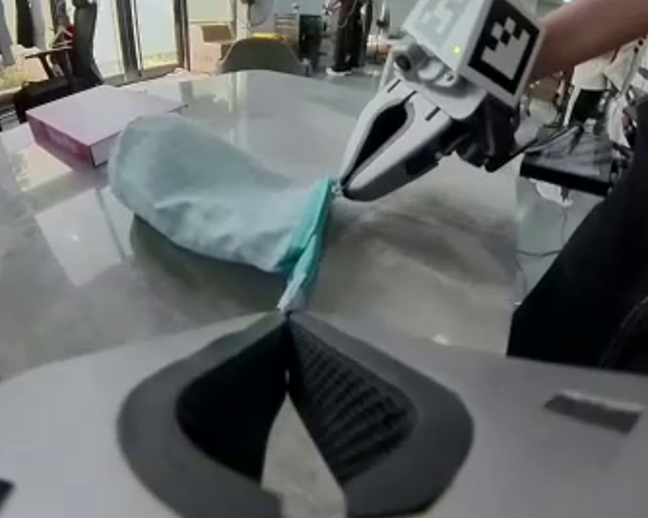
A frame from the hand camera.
<question>Looking at this photo, what's the depth of pixel 278,123?</question>
<answer>Maybe 39.8 cm.</answer>
<question>Looking at this photo, what's the depth of pixel 410,72?</question>
<answer>Maybe 20.0 cm.</answer>
<question>Looking at this photo, what's the depth of pixel 57,189?</question>
<answer>Maybe 22.7 cm.</answer>
<question>Looking at this photo, what's the depth of pixel 340,24?</question>
<answer>Maybe 304.9 cm.</answer>
<question>Looking at this photo, what's the depth of pixel 41,16?</question>
<answer>Maybe 115.3 cm.</answer>
<question>Looking at this photo, what's the depth of pixel 515,264?</question>
<answer>Maybe 24.9 cm.</answer>
